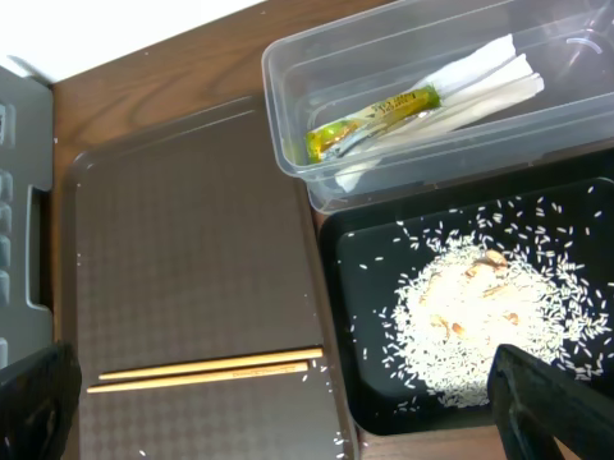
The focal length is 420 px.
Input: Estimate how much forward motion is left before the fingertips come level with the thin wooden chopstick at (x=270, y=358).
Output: 234 millimetres.
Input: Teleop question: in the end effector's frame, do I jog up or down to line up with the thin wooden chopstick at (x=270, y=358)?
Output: Down.
